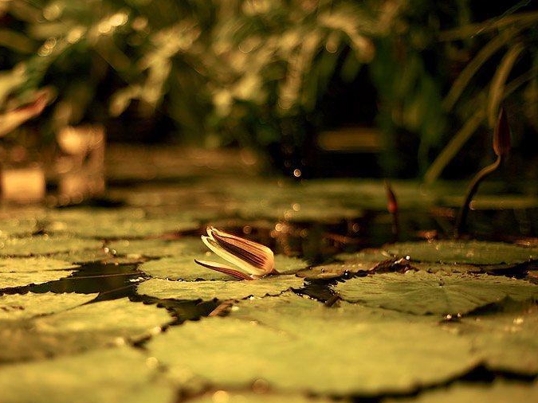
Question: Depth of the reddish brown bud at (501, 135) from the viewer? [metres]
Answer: Maybe 1.059 meters.

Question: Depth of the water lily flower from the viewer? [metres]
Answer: Maybe 0.999 meters.

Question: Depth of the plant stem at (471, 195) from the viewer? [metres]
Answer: Maybe 1.171 meters.

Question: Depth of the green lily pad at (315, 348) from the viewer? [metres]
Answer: Maybe 0.795 meters.

